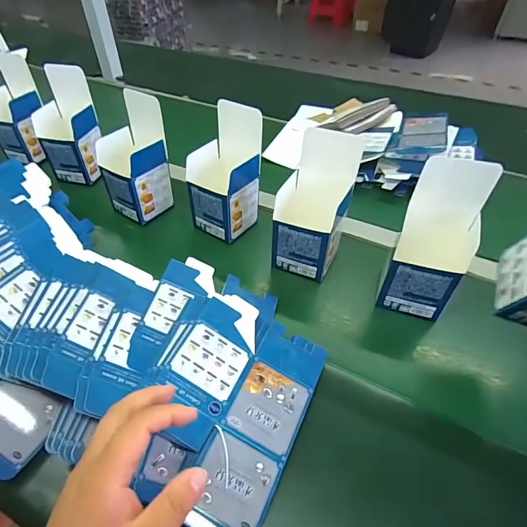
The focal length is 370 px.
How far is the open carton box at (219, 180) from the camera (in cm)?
58.0
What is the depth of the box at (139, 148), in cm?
62.0
